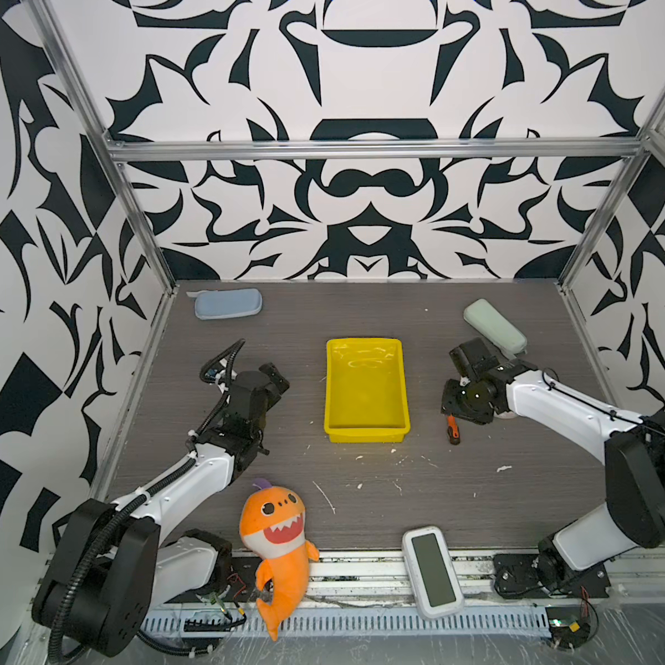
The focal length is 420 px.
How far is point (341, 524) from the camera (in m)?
0.816
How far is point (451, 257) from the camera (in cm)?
121.7
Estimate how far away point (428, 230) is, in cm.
115.0
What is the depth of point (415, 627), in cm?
71.1
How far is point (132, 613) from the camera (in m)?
0.435
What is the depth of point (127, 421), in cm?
101.0
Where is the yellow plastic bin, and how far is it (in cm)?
(366, 400), 99.3 cm
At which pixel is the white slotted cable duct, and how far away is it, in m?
(251, 625), 0.713 m
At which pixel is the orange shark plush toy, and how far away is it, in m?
(272, 522), 0.733 m
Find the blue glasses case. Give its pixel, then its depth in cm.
(227, 303), 114.6 cm
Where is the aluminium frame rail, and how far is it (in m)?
(113, 150), 0.939 m
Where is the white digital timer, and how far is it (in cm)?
(439, 592), 70.0 cm
